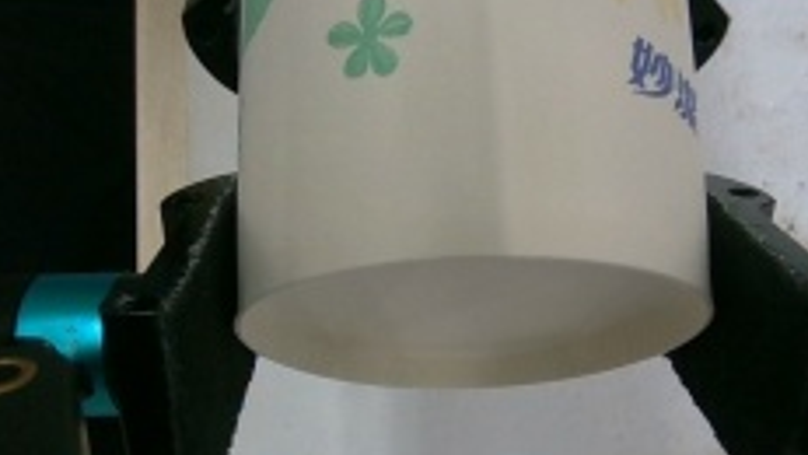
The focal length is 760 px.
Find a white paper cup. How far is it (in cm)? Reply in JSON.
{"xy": [473, 218], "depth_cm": 6.9}
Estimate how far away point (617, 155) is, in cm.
7.3
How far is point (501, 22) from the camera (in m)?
0.071
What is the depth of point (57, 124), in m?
0.360
